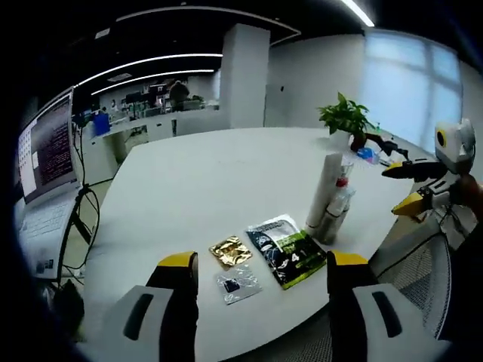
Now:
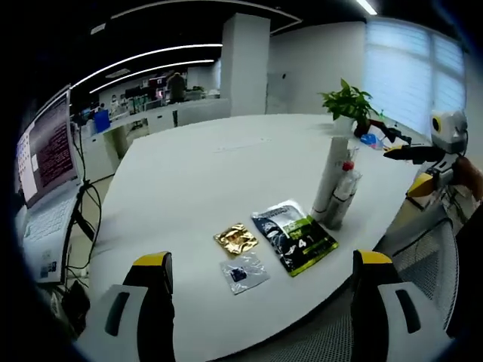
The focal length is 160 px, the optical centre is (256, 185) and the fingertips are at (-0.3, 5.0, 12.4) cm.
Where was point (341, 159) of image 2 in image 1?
[335, 175]
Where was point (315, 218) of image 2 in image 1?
[309, 233]
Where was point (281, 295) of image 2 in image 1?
[273, 306]
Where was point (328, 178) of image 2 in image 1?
[322, 194]
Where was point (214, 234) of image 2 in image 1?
[210, 245]
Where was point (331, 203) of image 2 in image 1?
[324, 218]
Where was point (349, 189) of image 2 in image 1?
[342, 205]
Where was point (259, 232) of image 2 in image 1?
[254, 245]
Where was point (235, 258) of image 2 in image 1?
[228, 269]
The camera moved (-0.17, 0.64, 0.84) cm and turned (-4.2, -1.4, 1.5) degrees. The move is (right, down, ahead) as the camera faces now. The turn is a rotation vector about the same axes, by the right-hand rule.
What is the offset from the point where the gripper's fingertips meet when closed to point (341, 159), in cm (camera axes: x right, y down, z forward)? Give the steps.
In image 1: (335, 175)
Lens distortion: too large to triangulate
Depth ~ 24.5 cm
Right of the camera ~ 14.6 cm
Down from the camera ~ -4.5 cm
Offset = (right, down, depth) - fingertips = (14.6, -4.5, 24.5) - (-0.3, 5.0, 12.4) = (14.9, -9.5, 12.1) cm
Between the fingers? no
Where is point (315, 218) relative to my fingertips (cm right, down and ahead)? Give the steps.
In image 1: (309, 233)
Lens distortion: small
With the camera's turn undone = (309, 233) rotated by (4.2, 1.4, -1.5) degrees = (313, 219)
Parallax in x = 313 - 315 = -2 px, too small to triangulate
Depth ~ 31.5 cm
Right of the camera ~ 12.4 cm
Down from the camera ~ 6.9 cm
Offset = (right, down, depth) - fingertips = (12.4, 6.9, 31.5) - (-0.3, 5.0, 12.4) = (12.7, 1.9, 19.1) cm
Between the fingers? no
